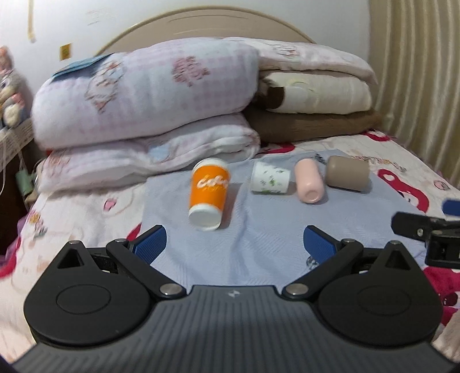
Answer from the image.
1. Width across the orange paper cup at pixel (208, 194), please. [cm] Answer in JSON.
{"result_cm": 7.1}
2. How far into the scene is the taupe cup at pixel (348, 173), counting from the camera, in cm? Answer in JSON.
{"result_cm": 44.8}
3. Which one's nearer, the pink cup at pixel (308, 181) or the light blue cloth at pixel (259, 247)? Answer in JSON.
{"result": "light blue cloth"}
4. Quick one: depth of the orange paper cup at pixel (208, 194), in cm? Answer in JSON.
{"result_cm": 39.0}
